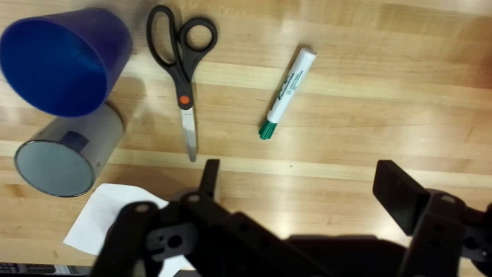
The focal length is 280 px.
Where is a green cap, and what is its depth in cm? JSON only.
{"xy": [267, 130], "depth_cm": 35.1}
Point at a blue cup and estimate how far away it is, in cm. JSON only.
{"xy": [111, 42], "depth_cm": 25.1}
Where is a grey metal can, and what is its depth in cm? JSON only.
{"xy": [55, 167], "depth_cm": 27.7}
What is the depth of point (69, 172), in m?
0.280
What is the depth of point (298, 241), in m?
0.094
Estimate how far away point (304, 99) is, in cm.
34.6
